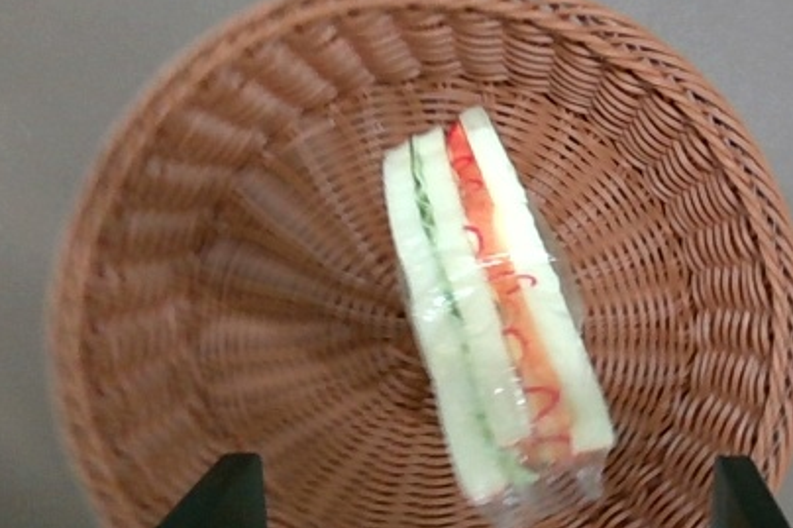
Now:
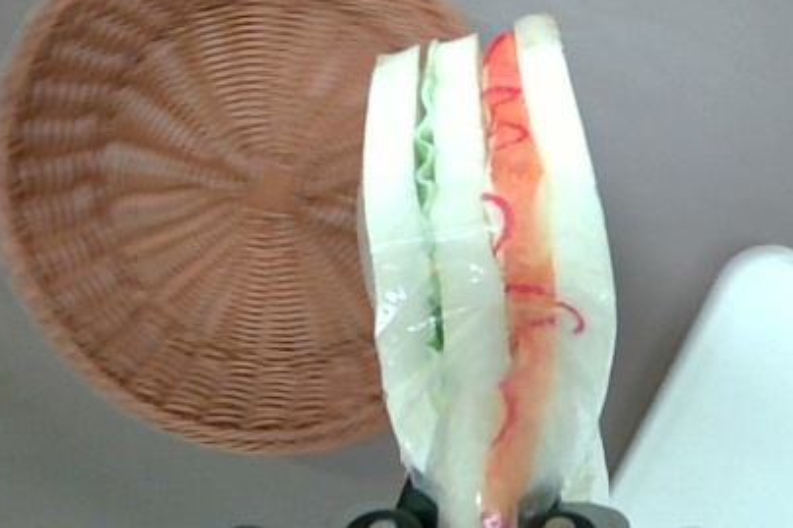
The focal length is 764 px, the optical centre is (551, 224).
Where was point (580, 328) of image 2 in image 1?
moved
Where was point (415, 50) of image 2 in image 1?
moved
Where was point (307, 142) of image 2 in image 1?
hidden
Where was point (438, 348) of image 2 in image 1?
moved
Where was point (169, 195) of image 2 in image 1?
[293, 322]
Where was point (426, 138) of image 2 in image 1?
moved
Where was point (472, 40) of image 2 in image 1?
moved
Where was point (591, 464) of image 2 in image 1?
moved
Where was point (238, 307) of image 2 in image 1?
[364, 481]
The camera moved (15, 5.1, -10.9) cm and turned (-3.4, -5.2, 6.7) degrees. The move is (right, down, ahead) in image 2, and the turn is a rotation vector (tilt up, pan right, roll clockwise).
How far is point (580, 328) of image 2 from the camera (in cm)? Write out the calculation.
In image 1: it moved, so can't triangulate
Depth by eye ~ 14.6 cm
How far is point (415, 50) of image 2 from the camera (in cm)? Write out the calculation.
In image 1: it moved, so can't triangulate
Depth by eye ~ 18.7 cm
